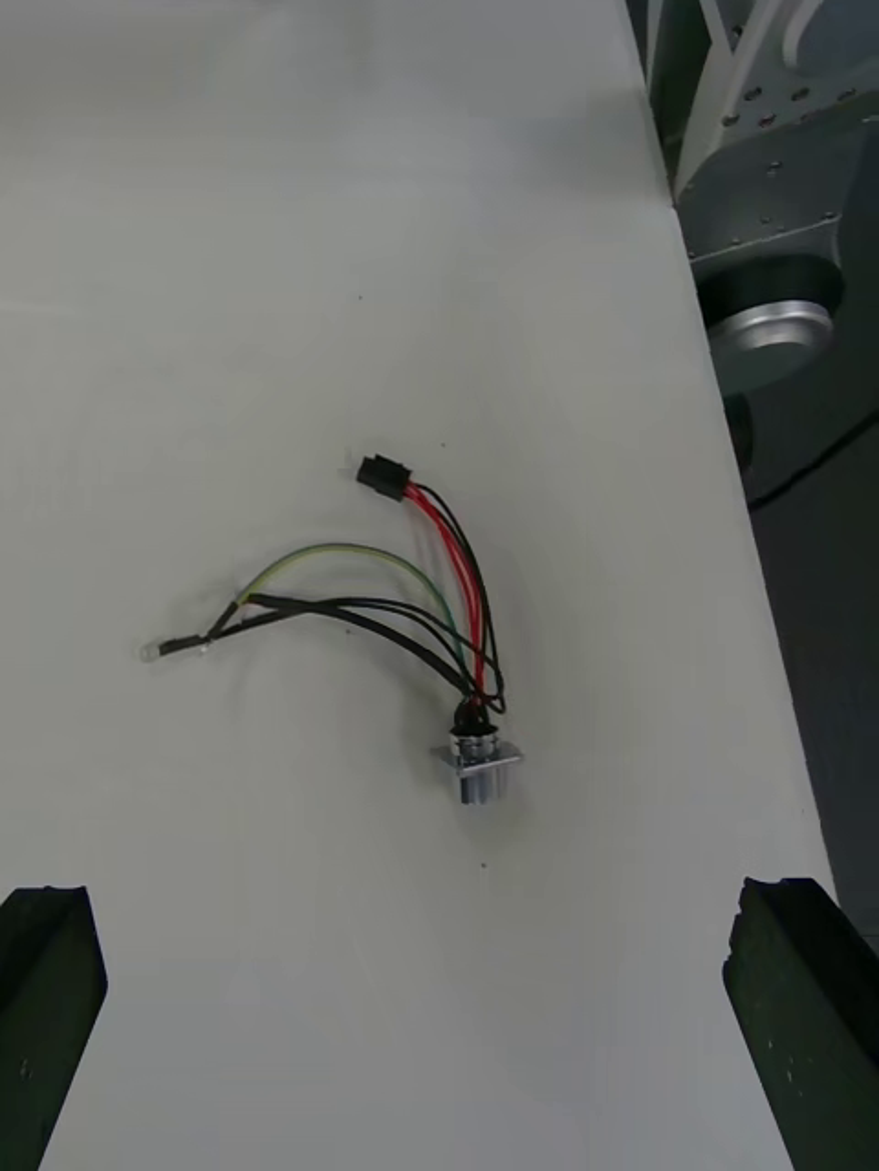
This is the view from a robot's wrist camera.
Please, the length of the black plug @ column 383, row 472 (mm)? I'd guess 25 mm.
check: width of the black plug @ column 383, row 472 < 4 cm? yes
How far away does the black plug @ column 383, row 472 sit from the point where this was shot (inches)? Estimated at 13.7 in.
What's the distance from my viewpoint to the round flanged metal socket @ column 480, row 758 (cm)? Estimated at 30.0 cm.
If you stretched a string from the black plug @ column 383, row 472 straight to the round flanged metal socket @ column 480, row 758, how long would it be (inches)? 5.6 in or so.
